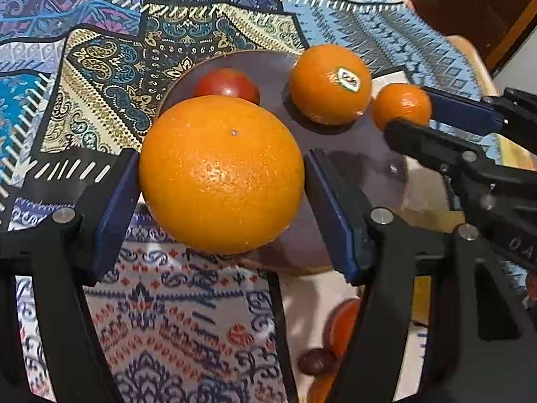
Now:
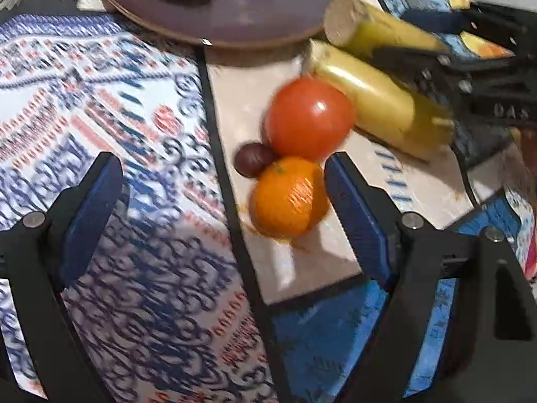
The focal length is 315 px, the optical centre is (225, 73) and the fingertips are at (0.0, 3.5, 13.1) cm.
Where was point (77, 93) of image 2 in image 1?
[150, 315]
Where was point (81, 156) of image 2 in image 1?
[162, 374]
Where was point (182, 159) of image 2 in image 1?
[254, 369]
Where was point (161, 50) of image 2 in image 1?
[233, 265]
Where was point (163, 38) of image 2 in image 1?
[233, 254]
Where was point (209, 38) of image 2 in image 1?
[285, 267]
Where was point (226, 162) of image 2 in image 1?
[292, 366]
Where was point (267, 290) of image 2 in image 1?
out of view
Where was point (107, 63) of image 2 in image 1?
[177, 278]
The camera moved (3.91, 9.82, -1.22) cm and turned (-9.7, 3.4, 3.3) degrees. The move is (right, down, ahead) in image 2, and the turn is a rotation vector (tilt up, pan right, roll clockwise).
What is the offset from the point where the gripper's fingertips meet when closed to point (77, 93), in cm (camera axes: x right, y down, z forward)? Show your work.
Match in image 1: (150, 315)
Lens distortion: too large to triangulate
Estimated depth ≈ 16.2 cm
Right of the camera ≈ -8.2 cm
Down from the camera ≈ 1.2 cm
From the fingertips = (right, down, depth) - fingertips = (-8.2, 1.2, 16.2) - (0.0, 3.5, 13.1) = (-8.2, -2.3, 3.1) cm
Would the fingertips close on that exact spot? no
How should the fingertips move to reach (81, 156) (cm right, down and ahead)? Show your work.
Match in image 1: (162, 374)
Lens distortion: too large to triangulate
Estimated depth ≈ 14.1 cm
Right of the camera ≈ -7.1 cm
Down from the camera ≈ 4.1 cm
From the fingertips = (right, down, depth) - fingertips = (-7.1, 4.1, 14.1) - (0.0, 3.5, 13.1) = (-7.1, 0.6, 1.0) cm
Would the fingertips close on that exact spot? no
